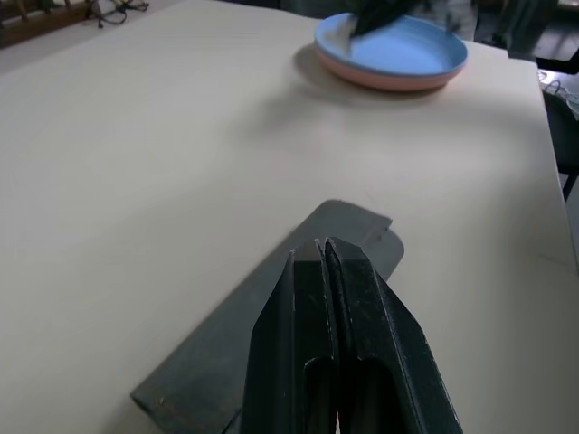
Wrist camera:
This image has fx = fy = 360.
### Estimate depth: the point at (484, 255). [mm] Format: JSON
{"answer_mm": 238}

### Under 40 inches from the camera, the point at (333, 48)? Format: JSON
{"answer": true}

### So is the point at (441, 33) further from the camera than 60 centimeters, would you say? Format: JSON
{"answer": false}

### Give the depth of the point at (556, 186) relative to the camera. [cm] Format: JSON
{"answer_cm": 30.0}

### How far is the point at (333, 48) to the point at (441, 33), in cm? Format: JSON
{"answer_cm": 15.1}

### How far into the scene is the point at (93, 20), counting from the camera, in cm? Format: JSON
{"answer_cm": 53.9}

